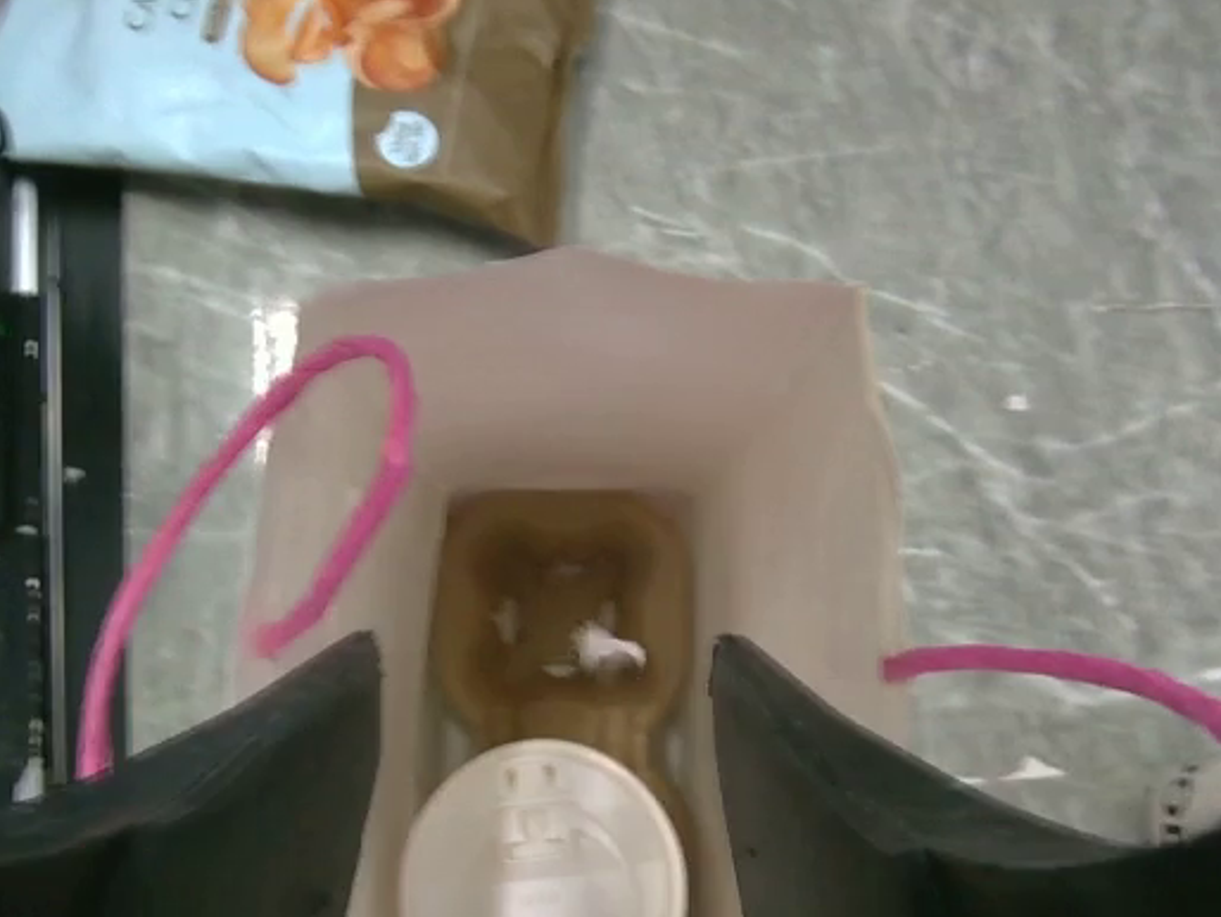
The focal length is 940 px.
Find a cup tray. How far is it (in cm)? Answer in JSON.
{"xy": [557, 597], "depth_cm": 42.8}
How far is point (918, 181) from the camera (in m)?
0.474
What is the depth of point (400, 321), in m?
0.192
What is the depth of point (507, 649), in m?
0.420
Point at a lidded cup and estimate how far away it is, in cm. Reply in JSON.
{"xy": [545, 889], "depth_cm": 28.4}
